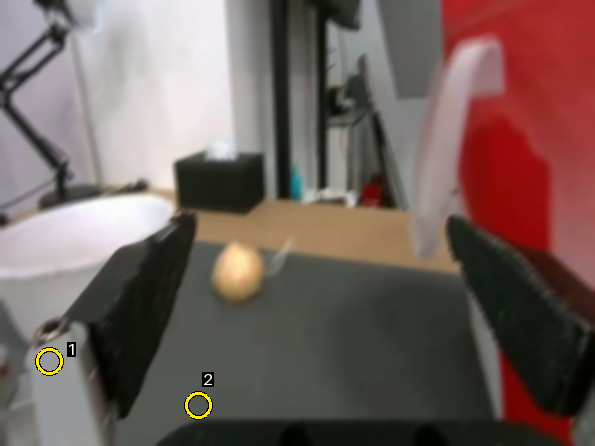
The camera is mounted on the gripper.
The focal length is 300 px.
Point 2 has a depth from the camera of 317 millimetres.
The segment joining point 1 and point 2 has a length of 287 millimetres.
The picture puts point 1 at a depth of 64 millimetres.
